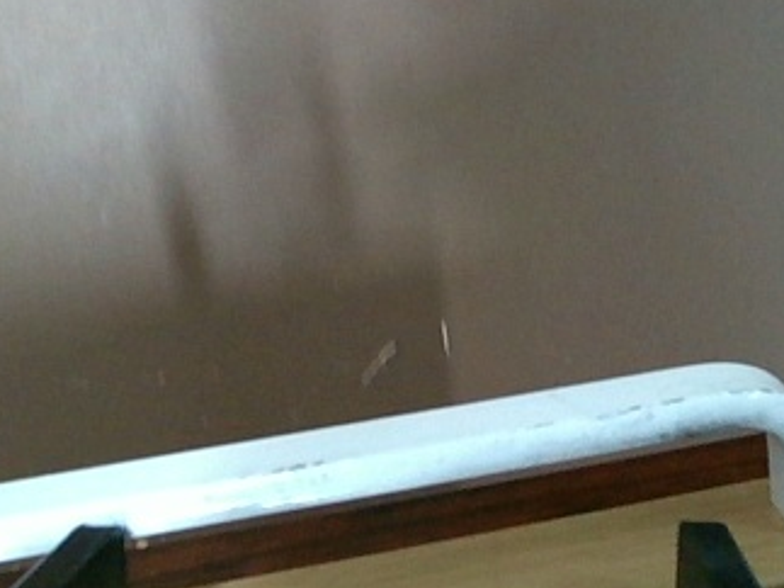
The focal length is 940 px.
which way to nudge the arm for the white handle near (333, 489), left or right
Left!
